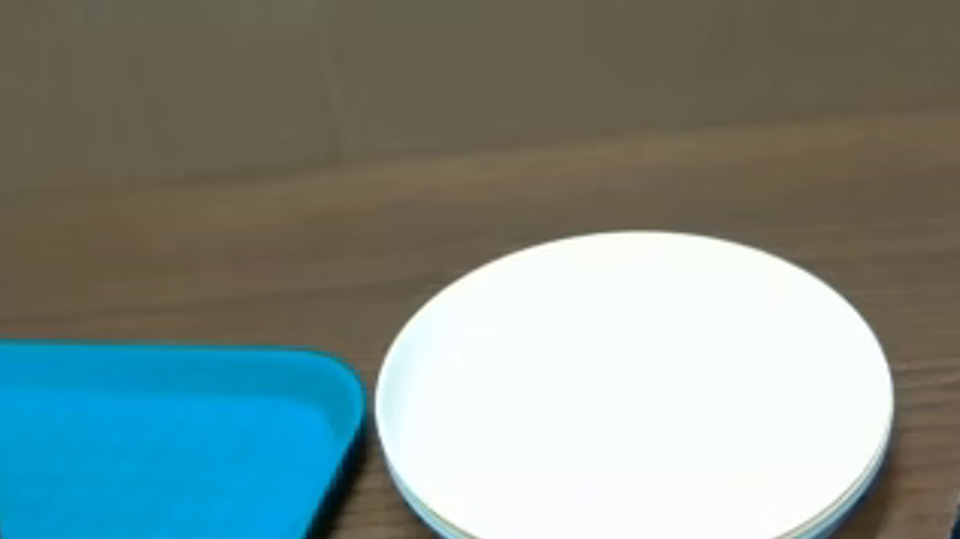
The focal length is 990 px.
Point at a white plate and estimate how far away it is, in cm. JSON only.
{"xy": [634, 395], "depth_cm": 38.0}
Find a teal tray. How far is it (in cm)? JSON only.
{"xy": [155, 455], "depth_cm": 40.3}
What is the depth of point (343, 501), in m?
0.37
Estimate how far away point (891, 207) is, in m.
0.49
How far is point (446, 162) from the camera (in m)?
0.64
